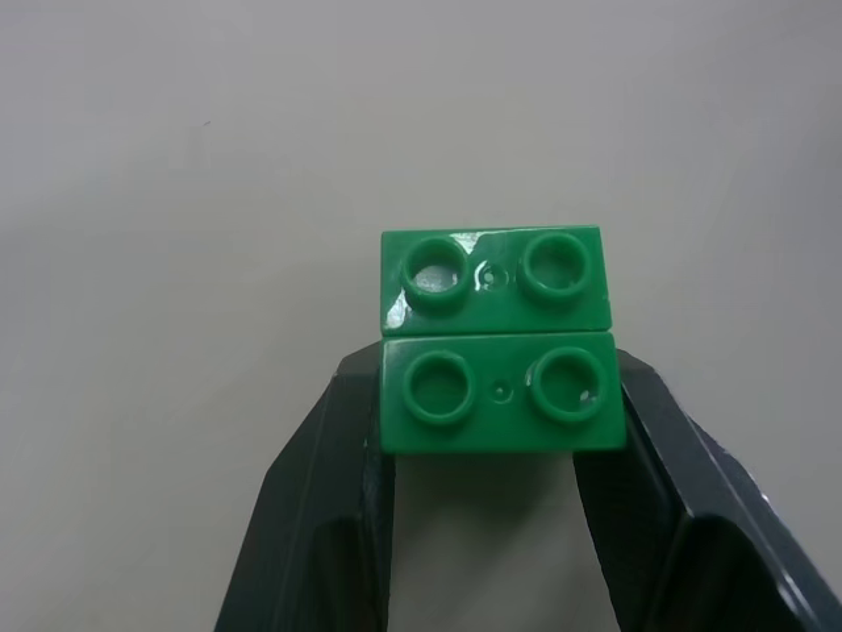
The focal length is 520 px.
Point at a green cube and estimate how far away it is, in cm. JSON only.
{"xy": [497, 279], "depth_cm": 8.0}
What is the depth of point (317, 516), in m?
0.060
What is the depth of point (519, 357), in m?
0.075
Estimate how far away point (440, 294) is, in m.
0.078
